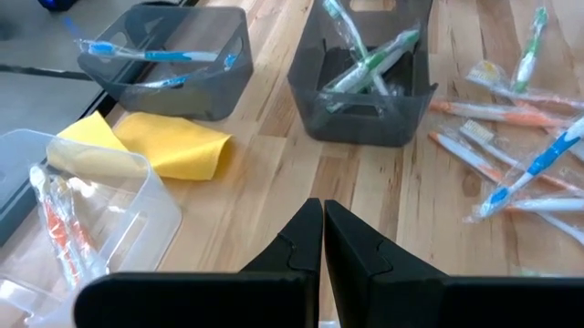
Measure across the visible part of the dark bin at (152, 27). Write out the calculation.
Physical size ≈ 22.1 cm
Edges: (77, 59), (252, 64)
Size in the image = sqrt((252 - 77)^2 + (64 - 59)^2) = 175 px
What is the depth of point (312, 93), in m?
0.29
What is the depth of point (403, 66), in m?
0.39
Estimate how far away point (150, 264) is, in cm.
28.1
